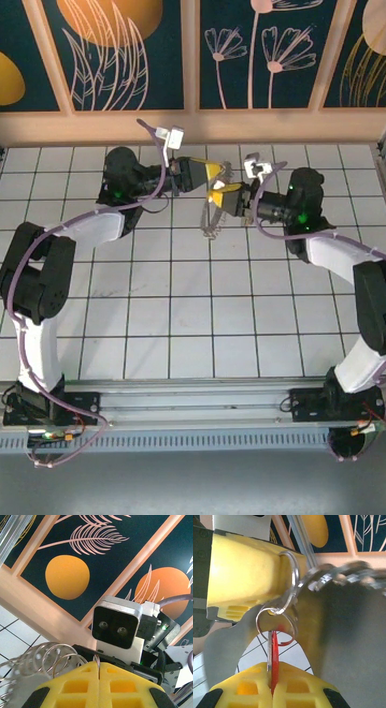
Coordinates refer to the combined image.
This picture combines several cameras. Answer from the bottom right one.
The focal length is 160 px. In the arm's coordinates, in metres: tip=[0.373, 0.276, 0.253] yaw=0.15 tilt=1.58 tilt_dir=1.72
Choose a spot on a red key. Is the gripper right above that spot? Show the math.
Red key: at (274, 651)
Spot straight below the gripper: (272, 671)
Gap right in the image: about 0.011 m
Gap up in the image: about -0.013 m, ignoring height (the point only appears above the landing spot because of the viewpoint)
Image right, in the arm's axes = (cos(yaw), sin(yaw)) = (cos(0.15), sin(0.15)) = (0.989, 0.149)
Image up, in the arm's axes = (-sin(yaw), cos(yaw)) = (-0.149, 0.989)
Move = gap right * image right + gap up * image up = 0.011 * (0.989, 0.149) + (-0.013) * (-0.149, 0.989) = (0.013, -0.011) m
Target = tip + move = (0.373, 0.276) + (0.013, -0.011) = (0.386, 0.265) m
Length of the move = sqrt(0.013^2 + (-0.011)^2) = 0.017 m
Lined up (within 0.02 m)? 0.017 < 0.02, so yes
